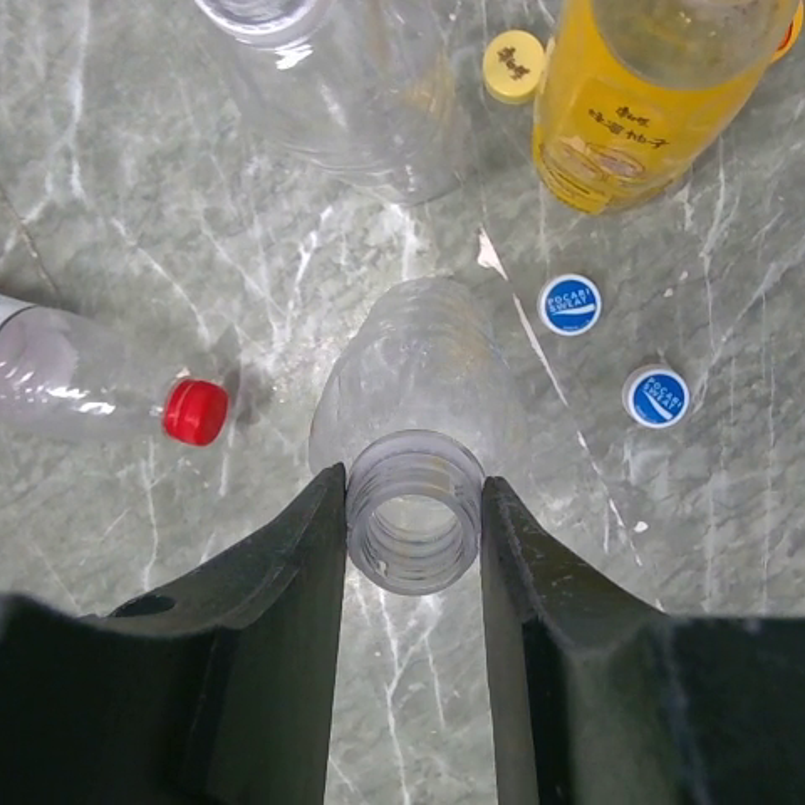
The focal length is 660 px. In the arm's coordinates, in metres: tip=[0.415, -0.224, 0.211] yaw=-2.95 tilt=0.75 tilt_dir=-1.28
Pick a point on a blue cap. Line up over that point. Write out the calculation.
Blue cap: pixel (571, 301)
Going straight down, the gripper lands at: (472, 389)
Offset right in the image: about 0.047 m
Offset up in the image: about 0.045 m
Image right, in the arm's axes = (cos(yaw), sin(yaw)) = (cos(-2.95), sin(-2.95)) = (-0.982, -0.190)
Image up, in the arm's axes = (-sin(yaw), cos(yaw)) = (0.190, -0.982)
Move = offset right * image right + offset up * image up = 0.047 * (-0.982, -0.190) + 0.045 * (0.190, -0.982) = (-0.038, -0.053) m
Target = tip + move = (0.415, -0.224) + (-0.038, -0.053) = (0.377, -0.277) m
Length of the move = sqrt((-0.038)^2 + (-0.053)^2) = 0.065 m
Lined up already (within 0.02 m)? 0.065 >= 0.02, so no
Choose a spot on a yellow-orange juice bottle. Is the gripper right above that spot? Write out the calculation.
Yellow-orange juice bottle: pixel (648, 76)
Going straight down, the gripper lands at: (472, 389)
Offset right in the image: about 0.049 m
Offset up in the image: about 0.092 m
Image right, in the arm's axes = (cos(yaw), sin(yaw)) = (cos(-2.95), sin(-2.95)) = (-0.982, -0.190)
Image up, in the arm's axes = (-sin(yaw), cos(yaw)) = (0.190, -0.982)
Move = offset right * image right + offset up * image up = 0.049 * (-0.982, -0.190) + 0.092 * (0.190, -0.982) = (-0.031, -0.100) m
Target = tip + move = (0.415, -0.224) + (-0.031, -0.100) = (0.384, -0.324) m
Length of the move = sqrt((-0.031)^2 + (-0.100)^2) = 0.105 m
Lined up (within 0.02 m)? 0.105 >= 0.02, so no
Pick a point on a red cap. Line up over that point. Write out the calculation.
Red cap: pixel (198, 406)
Going straight down, the gripper lands at: (472, 389)
Offset right in the image: about -0.129 m
Offset up in the image: about -0.007 m
Image right, in the arm's axes = (cos(yaw), sin(yaw)) = (cos(-2.95), sin(-2.95)) = (-0.982, -0.190)
Image up, in the arm's axes = (-sin(yaw), cos(yaw)) = (0.190, -0.982)
Move = offset right * image right + offset up * image up = -0.129 * (-0.982, -0.190) + (-0.007) * (0.190, -0.982) = (0.125, 0.031) m
Target = tip + move = (0.415, -0.224) + (0.125, 0.031) = (0.540, -0.193) m
Length of the move = sqrt(0.125^2 + 0.031^2) = 0.129 m
Lined up already (within 0.02 m)? 0.129 >= 0.02, so no
